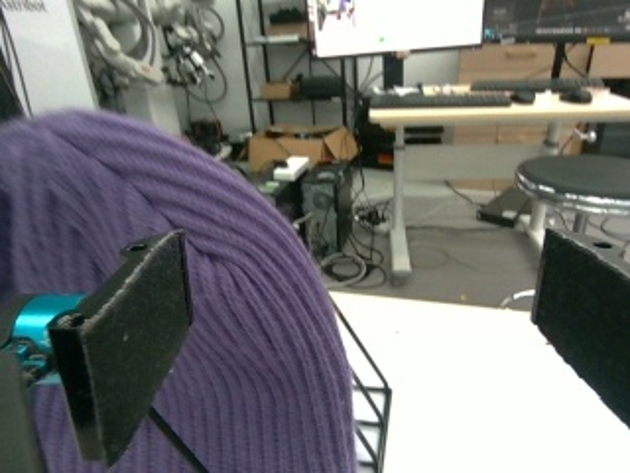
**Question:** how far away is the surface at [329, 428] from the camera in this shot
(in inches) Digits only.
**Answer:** 6.3

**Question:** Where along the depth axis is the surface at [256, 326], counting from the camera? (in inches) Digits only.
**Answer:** 5.6

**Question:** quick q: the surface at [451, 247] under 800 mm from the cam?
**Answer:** no

